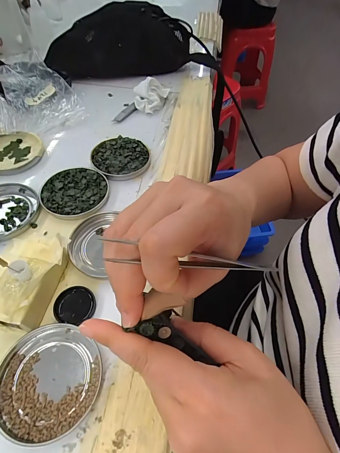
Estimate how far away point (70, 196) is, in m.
0.311
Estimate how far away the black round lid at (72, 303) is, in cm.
24.0
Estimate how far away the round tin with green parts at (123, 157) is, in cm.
35.6
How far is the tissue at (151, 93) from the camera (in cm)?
42.6
